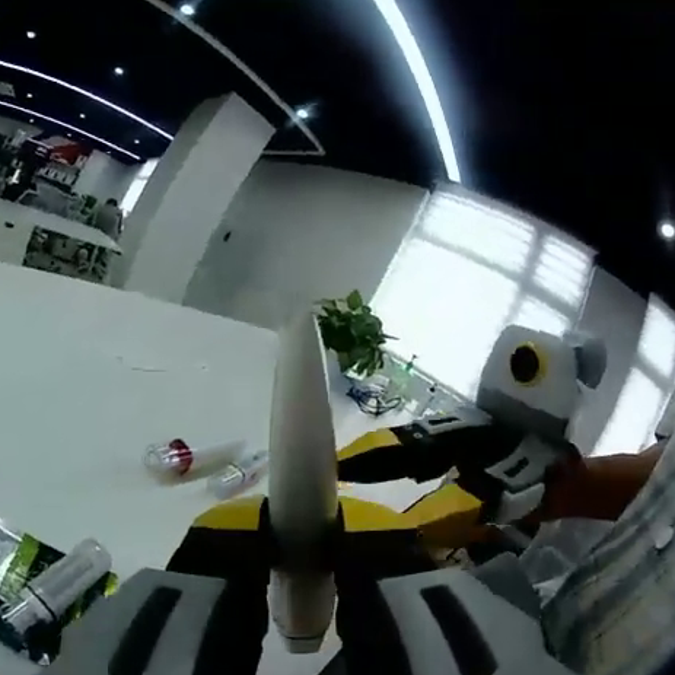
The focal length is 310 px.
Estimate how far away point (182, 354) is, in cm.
73.8
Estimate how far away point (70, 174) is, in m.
3.792
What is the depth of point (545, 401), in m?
0.132
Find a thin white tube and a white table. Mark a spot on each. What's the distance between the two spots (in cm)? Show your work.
Thin white tube: pixel (303, 471), depth ~ 9.3 cm
White table: pixel (35, 369), depth ~ 35.2 cm
Gap in the image plane ~ 41.0 cm
Depth gap = 35.2 - 9.3 = 25.9 cm
Straight-line distance = sqrt(gap in the image plane**2 + depth gap**2) = sqrt(41.0**2 + 25.9**2) = 48.5 cm
